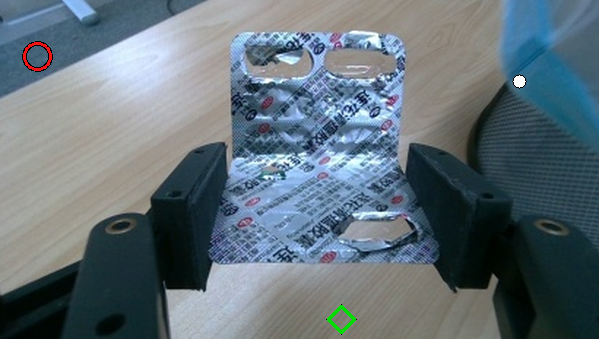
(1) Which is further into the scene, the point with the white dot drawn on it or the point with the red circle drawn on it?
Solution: That's the point with the red circle drawn on it.
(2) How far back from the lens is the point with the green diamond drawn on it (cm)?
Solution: 20.2 centimeters, roughly.
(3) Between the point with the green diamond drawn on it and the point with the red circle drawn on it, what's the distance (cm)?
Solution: Around 148.5 centimeters, point to point.
